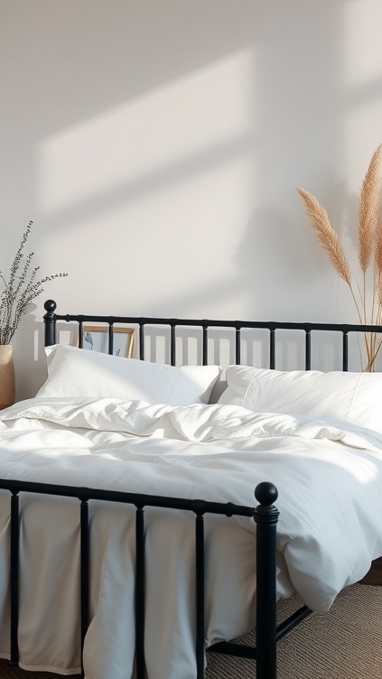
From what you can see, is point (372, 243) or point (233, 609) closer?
point (233, 609)

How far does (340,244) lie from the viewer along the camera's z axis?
15.1ft

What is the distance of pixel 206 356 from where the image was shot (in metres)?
4.86

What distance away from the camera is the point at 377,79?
15.0 feet

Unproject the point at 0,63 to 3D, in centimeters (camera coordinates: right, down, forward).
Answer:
(-99, -144, 540)

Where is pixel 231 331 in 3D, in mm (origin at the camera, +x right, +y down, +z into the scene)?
(191, -36, 4903)

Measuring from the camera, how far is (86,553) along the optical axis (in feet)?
9.37

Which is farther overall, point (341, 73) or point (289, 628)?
point (341, 73)

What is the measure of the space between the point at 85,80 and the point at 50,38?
31 cm

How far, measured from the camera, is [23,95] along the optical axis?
17.6 feet

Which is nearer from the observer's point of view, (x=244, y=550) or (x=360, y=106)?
(x=244, y=550)

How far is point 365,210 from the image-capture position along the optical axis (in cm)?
446

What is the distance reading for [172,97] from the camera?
497 centimetres

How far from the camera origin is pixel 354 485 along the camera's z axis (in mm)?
3290

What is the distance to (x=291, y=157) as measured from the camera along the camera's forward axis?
4736mm

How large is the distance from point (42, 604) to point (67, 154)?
113 inches

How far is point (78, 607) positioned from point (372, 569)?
1766mm

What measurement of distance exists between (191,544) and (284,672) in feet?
2.04

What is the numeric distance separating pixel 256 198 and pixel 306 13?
86cm

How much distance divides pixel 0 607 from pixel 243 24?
2.98 m

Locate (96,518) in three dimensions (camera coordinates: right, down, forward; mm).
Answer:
(-265, 500, 2916)
